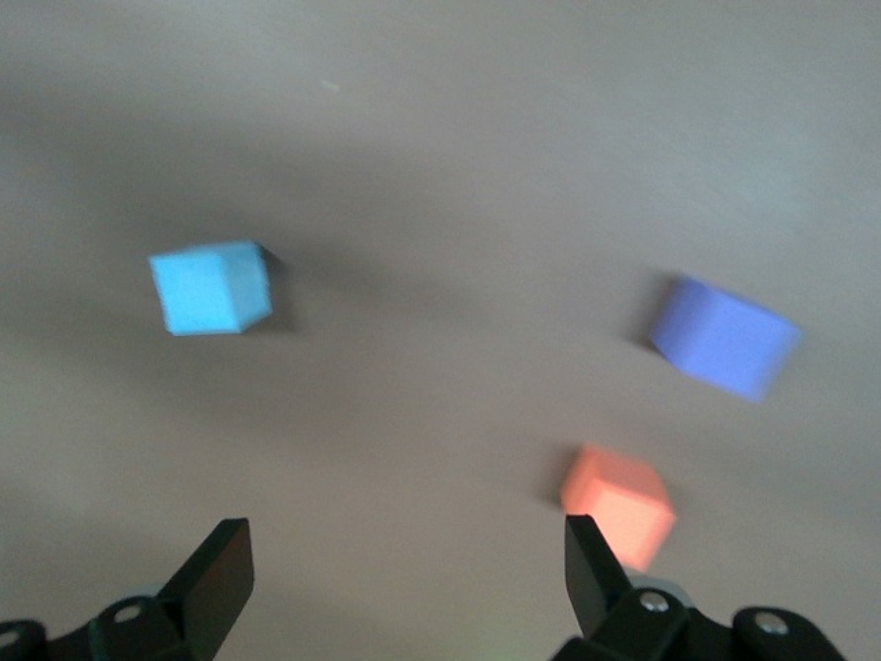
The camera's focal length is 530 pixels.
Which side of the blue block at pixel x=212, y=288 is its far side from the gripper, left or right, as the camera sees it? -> left
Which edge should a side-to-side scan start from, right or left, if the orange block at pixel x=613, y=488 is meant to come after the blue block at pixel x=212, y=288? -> left
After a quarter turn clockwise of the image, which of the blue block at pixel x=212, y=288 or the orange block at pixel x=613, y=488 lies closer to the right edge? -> the blue block
